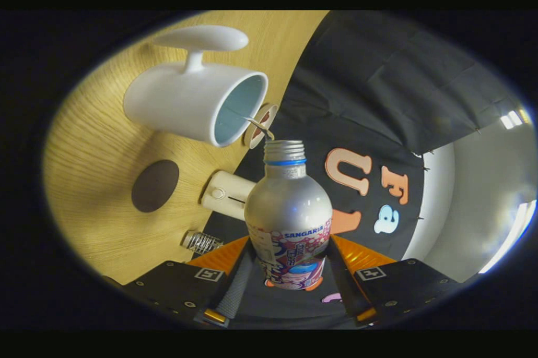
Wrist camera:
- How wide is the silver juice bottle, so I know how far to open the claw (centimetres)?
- 6.0 cm, roughly.
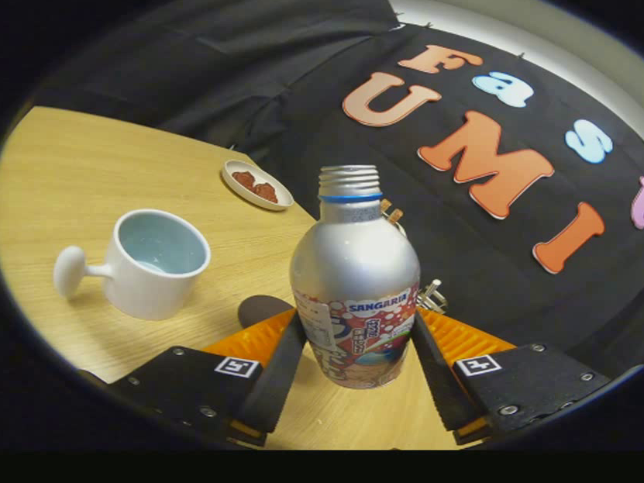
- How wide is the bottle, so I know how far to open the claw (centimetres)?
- 5.9 cm, roughly.
